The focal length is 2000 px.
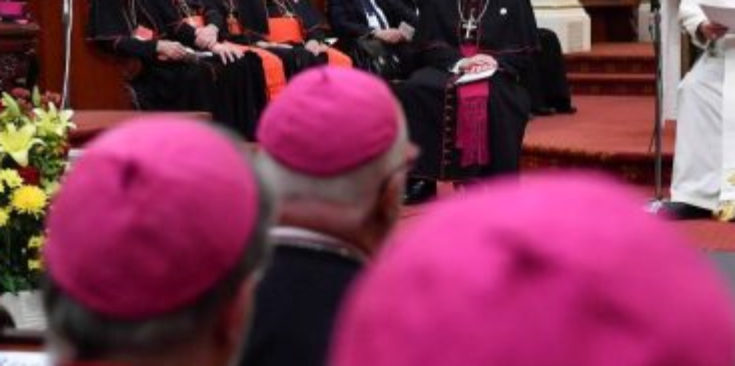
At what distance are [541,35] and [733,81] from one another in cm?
490

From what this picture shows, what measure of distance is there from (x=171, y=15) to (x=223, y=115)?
26.5 inches

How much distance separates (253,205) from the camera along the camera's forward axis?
82.6 inches

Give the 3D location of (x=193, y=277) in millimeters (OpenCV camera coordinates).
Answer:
(-175, 95, 2024)

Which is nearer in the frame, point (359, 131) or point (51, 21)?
point (359, 131)

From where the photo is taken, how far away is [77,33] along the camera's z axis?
1083 cm

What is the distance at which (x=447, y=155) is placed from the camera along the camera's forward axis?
34.1 ft

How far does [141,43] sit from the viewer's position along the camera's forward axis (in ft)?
33.8

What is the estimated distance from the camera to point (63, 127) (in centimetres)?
591

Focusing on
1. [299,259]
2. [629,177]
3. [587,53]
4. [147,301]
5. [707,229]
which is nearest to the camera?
[147,301]

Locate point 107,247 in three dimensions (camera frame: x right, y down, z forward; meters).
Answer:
(-0.26, 0.06, 2.02)

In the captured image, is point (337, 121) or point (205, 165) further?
point (337, 121)

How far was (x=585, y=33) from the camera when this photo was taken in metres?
16.8

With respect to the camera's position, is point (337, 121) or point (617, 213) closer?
point (617, 213)

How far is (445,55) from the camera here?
10.7 m

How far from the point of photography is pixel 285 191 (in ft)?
10.4

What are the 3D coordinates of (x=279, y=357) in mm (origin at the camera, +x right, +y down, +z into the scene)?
(-131, 260, 2990)

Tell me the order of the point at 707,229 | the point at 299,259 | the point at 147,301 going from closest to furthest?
the point at 147,301, the point at 299,259, the point at 707,229

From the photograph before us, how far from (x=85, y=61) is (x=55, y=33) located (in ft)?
0.84

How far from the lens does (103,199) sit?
204 cm

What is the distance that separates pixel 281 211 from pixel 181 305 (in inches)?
46.6

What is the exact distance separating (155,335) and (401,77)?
10687 millimetres
